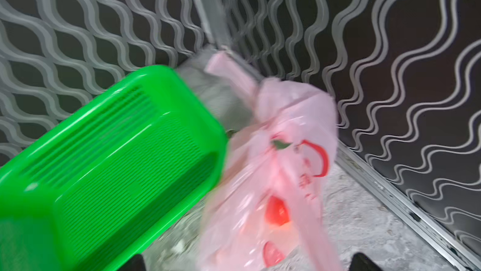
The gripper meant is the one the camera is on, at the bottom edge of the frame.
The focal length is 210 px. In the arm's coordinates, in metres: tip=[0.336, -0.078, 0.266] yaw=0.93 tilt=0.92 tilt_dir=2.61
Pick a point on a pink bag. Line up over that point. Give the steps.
Pink bag: at (267, 176)
Spot straight below the gripper: (272, 260)
Offset right in the image: about 0.002 m
Offset up in the image: about 0.075 m
Image right, in the arm's axes = (cos(yaw), sin(yaw)) = (cos(0.93), sin(0.93)) = (0.598, 0.802)
Image up, in the arm's axes = (-sin(yaw), cos(yaw)) = (-0.802, 0.598)
Move = offset right * image right + offset up * image up = 0.002 * (0.598, 0.802) + 0.075 * (-0.802, 0.598) = (-0.059, 0.046) m
Target = tip + move = (0.336, -0.078) + (-0.059, 0.046) = (0.277, -0.032) m
Distance to move = sqrt((-0.059)^2 + 0.046^2) = 0.075 m
Already lined up (within 0.02 m)? 0.075 >= 0.02, so no
